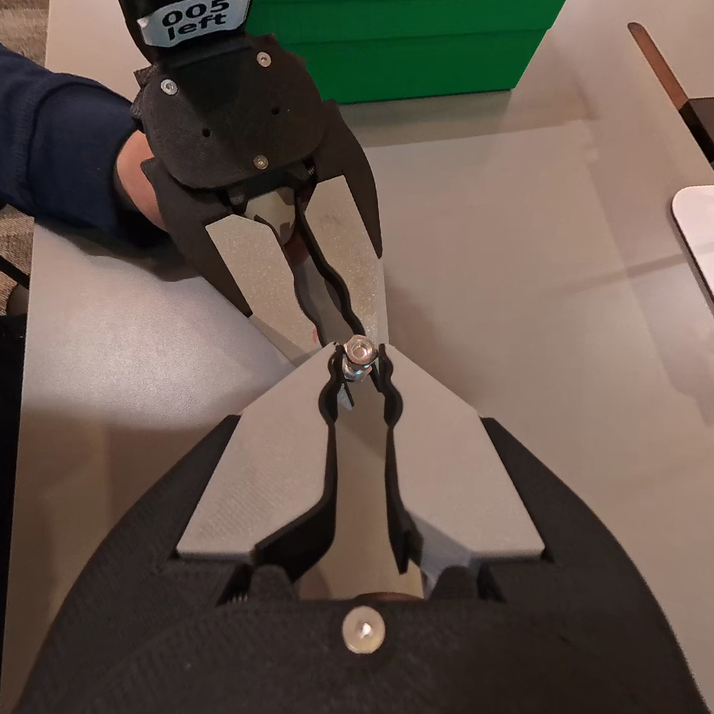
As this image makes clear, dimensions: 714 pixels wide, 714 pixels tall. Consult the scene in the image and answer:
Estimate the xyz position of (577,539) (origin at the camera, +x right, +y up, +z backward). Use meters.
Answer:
(0.040, -0.033, -0.063)

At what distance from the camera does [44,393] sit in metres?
0.231

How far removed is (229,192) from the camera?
0.522 ft

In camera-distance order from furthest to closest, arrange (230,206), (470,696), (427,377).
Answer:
(230,206) > (427,377) > (470,696)

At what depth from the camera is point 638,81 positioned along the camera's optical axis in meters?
0.386

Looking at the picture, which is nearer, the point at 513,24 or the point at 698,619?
the point at 698,619

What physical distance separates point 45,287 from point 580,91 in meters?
0.501

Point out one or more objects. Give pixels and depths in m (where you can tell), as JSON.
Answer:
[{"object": "bolt", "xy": [353, 372]}, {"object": "green bin", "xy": [397, 21], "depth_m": 0.285}]

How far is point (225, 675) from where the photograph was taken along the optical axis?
4.3 cm

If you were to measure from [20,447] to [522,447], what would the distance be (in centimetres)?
27.8

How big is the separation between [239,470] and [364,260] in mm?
119

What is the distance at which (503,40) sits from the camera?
1.040 feet

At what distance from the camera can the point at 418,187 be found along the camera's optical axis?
12.38 inches

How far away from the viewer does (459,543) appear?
0.062 metres

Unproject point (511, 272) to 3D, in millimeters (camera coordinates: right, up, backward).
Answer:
(123, 65, -289)

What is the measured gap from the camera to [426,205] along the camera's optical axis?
0.308 metres

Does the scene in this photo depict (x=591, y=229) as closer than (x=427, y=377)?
No

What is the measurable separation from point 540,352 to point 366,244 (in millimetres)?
169
